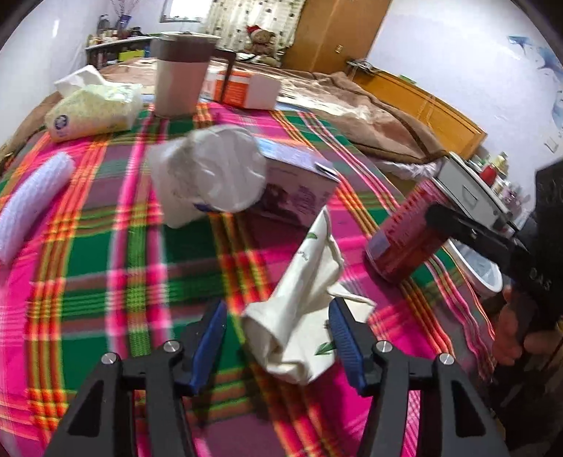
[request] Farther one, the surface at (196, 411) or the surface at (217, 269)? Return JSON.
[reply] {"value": "surface at (217, 269)"}
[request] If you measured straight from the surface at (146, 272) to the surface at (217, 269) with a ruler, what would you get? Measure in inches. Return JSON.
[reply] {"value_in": 1.8}
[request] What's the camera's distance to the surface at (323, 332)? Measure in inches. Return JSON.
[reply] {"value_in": 4.0}
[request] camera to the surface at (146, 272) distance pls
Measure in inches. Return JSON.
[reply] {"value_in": 4.7}
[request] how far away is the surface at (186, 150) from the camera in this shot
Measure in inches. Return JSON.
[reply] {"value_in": 4.1}
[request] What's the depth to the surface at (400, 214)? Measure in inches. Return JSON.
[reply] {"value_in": 6.4}
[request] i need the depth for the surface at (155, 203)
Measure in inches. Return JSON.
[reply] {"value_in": 6.2}
